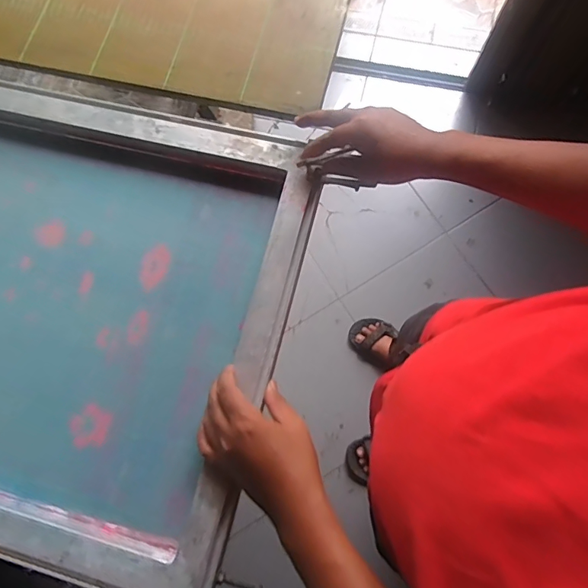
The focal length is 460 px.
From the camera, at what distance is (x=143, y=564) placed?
44.7cm

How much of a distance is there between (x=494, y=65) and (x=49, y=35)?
1.339 metres

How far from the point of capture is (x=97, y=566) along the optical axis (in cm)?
44.9

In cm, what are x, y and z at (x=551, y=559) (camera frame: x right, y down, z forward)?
(12.1, 12.3, 22.7)

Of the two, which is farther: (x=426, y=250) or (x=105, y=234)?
(x=426, y=250)

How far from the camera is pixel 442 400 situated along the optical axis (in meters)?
0.322

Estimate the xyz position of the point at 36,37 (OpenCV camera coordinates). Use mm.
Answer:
(-345, -344, 603)

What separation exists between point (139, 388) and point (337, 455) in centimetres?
93.2

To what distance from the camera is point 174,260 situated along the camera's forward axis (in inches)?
20.52

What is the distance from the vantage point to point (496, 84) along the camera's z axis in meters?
1.491

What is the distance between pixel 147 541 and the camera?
1.561 ft

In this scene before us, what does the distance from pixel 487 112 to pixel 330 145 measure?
135.6 cm

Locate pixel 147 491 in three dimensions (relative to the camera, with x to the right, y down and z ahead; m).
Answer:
(-0.143, 0.191, 0.480)

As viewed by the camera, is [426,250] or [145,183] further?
[426,250]

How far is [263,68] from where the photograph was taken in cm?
56.6

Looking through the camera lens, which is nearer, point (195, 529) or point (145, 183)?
point (195, 529)

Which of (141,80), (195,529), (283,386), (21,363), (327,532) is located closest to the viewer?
(327,532)

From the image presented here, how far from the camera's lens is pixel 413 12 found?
64.16 inches

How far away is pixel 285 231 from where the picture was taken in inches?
19.37

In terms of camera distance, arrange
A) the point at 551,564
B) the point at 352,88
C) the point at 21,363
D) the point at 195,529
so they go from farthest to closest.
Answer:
the point at 352,88 → the point at 21,363 → the point at 195,529 → the point at 551,564

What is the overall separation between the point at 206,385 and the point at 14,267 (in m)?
0.259

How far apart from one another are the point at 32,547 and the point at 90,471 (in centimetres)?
7.3

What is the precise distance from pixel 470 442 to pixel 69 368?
16.39 inches
